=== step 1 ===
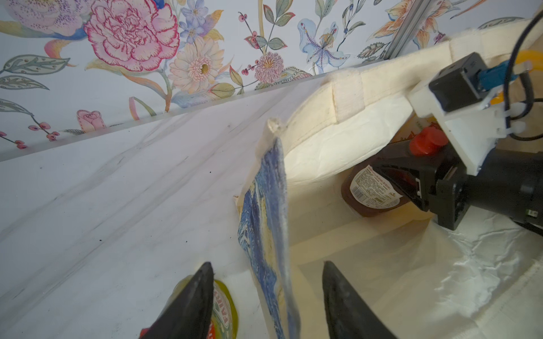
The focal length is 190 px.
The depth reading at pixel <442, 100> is 0.166 m.
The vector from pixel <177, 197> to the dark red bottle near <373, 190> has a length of 0.344 m.
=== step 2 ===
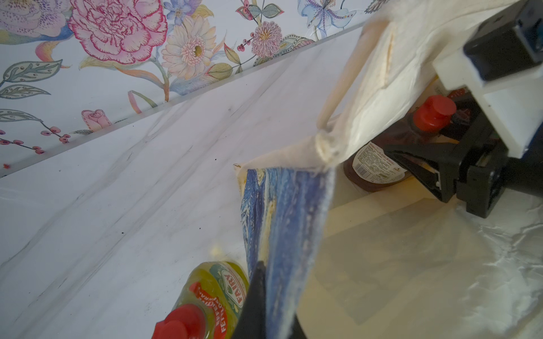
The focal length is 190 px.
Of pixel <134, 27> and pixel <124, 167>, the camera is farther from pixel <124, 167>.
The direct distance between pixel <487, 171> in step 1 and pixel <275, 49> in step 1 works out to 0.468 m.
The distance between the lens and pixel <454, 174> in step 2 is 0.163 m.
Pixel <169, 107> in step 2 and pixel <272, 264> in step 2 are 0.465 m apart.
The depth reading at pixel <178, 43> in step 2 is 0.395 m.
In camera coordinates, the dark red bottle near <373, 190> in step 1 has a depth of 0.289 m.
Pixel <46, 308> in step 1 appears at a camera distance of 0.272 m.
